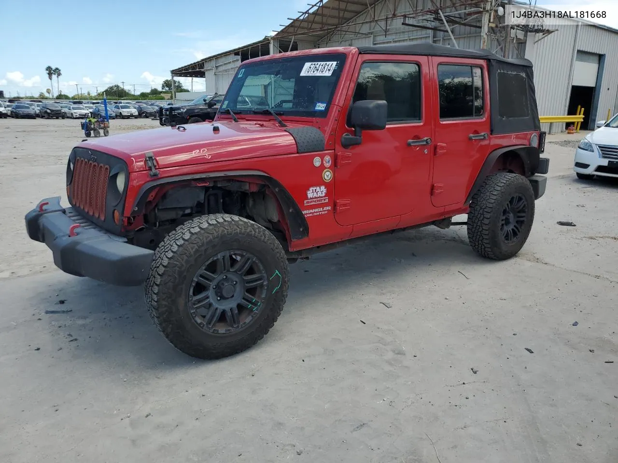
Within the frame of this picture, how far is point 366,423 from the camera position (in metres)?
2.53

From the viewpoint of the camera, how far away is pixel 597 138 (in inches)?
376

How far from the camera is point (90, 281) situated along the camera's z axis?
4477 millimetres

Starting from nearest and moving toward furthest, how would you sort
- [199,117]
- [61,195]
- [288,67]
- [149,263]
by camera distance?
[149,263], [288,67], [61,195], [199,117]

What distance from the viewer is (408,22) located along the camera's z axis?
23094mm

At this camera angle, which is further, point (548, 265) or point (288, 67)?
point (548, 265)

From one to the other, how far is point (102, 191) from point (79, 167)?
1.82ft

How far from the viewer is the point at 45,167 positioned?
10.6 metres

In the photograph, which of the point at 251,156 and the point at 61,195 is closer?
the point at 251,156

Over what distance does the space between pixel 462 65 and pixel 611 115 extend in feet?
86.5

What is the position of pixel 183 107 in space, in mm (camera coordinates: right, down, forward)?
(-5198, -5118, 19891)

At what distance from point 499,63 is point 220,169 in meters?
3.25

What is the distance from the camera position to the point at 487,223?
468cm

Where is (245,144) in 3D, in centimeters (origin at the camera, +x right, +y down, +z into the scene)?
(-42, -57, 317)

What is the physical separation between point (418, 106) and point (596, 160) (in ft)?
23.0

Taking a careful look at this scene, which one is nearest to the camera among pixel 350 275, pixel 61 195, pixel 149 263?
pixel 149 263

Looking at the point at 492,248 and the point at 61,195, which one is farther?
the point at 61,195

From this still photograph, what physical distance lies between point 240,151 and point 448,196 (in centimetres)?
219

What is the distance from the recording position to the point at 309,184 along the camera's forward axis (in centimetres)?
343

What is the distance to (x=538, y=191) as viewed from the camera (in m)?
5.39

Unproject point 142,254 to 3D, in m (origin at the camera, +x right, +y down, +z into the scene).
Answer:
(-0.96, 0.13, 2.76)

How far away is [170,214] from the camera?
3.34 meters

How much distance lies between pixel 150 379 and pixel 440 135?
118 inches
